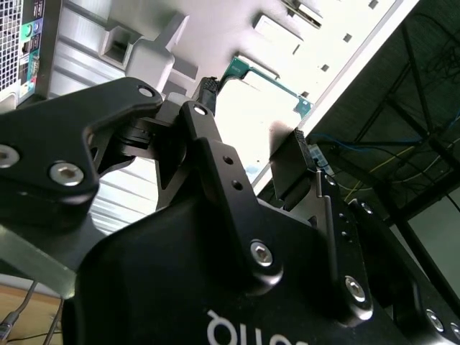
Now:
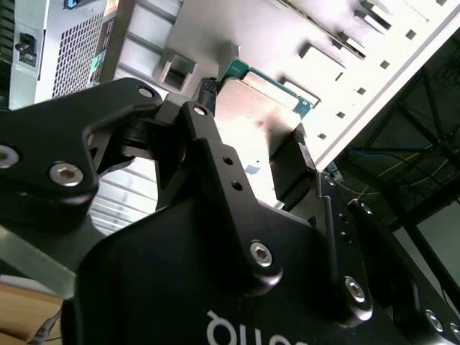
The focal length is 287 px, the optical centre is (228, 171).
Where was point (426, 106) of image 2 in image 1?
[417, 99]
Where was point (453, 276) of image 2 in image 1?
[443, 272]
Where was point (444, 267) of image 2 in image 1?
[434, 264]
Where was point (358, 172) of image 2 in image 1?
[349, 167]
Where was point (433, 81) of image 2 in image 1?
[424, 74]
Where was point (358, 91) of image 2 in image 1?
[322, 68]
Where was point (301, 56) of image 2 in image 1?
[254, 26]
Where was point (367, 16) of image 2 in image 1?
out of view
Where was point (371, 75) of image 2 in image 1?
[334, 50]
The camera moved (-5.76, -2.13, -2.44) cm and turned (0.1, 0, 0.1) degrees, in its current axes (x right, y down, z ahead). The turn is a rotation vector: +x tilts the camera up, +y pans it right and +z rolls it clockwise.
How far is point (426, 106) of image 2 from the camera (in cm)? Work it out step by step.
Same point in image 1: (417, 99)
Lens distortion: small
Without the rotation = (417, 99) rotated by (-0.1, 0, -0.1) degrees = (417, 99)
Shift in x = 417 - 426 = -9 px, too small to triangulate
Depth ≈ 122.9 cm
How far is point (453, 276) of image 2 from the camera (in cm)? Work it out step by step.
Same point in image 1: (443, 272)
Lens distortion: small
Without the rotation = (443, 272) rotated by (-0.1, 0, -0.1) degrees = (443, 272)
Shift in x = 443 - 453 = -10 px
Pixels from centre = 443 - 228 = 215 px
Depth = (focal length × move right - pixels from centre × move ahead) / shift = (287 × (-5.76) - 215 × (-2.44)) / (-10) = (-1653.12 - (-524.6)) / (-10) = -1128.52 / (-10) = 112.9 cm
